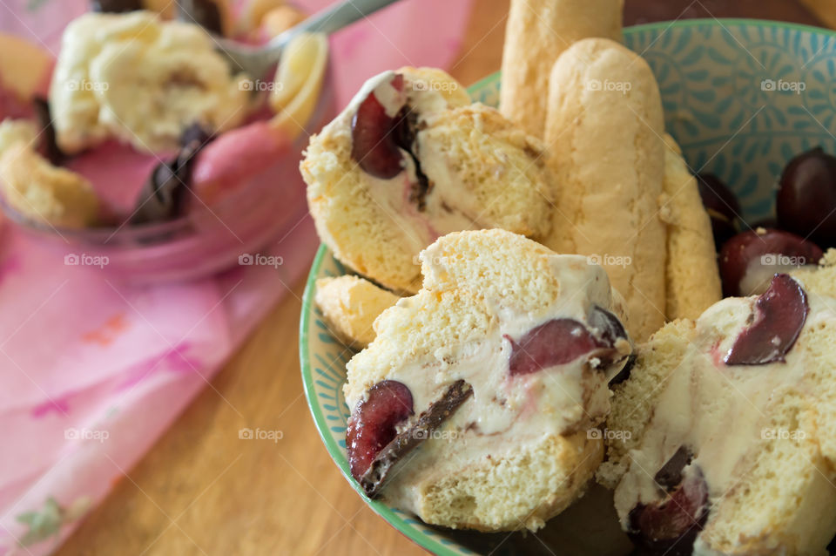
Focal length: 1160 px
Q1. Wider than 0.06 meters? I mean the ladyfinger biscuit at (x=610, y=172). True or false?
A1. False.

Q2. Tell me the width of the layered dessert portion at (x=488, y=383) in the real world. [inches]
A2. 2.2 inches.

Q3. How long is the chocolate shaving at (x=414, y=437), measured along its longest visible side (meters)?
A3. 0.028 meters.

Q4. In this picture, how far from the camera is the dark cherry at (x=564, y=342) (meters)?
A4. 0.217 meters.

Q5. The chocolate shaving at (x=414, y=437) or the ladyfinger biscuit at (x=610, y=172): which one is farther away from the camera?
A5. The ladyfinger biscuit.

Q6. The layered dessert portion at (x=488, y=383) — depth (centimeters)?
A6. 22.3 centimeters.

